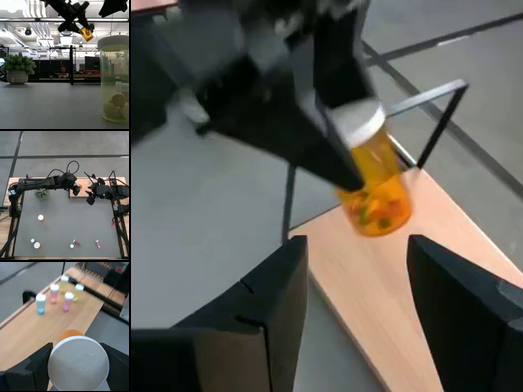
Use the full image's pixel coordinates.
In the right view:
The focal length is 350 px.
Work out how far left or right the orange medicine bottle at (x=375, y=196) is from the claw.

1.3 centimetres to the right

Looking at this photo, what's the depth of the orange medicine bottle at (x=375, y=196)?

19.1 centimetres

